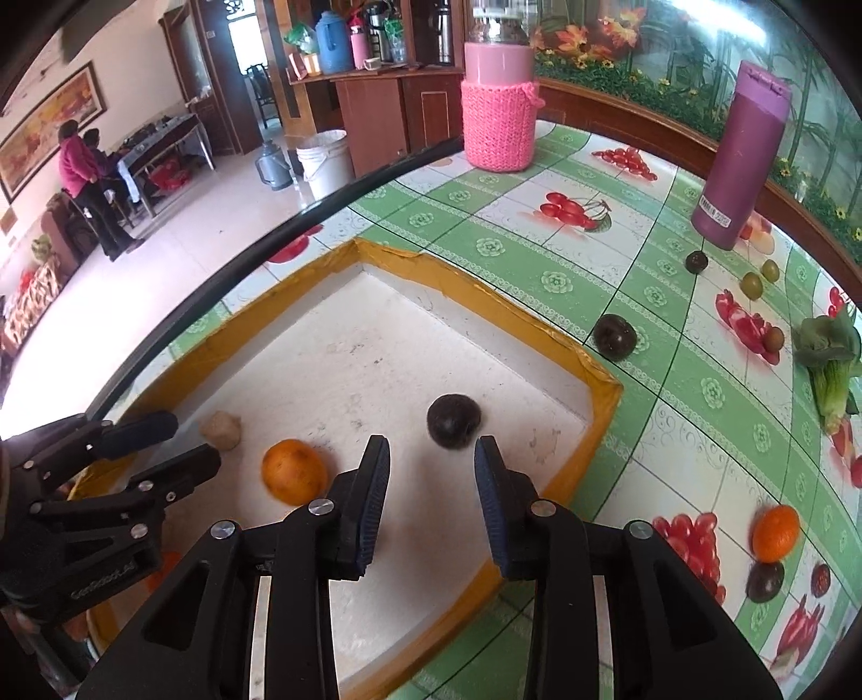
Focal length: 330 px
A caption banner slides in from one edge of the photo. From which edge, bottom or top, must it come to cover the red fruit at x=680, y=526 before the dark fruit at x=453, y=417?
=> bottom
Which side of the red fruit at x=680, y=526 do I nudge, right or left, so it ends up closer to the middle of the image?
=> right
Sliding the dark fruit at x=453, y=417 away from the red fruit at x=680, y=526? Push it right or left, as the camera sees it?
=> left
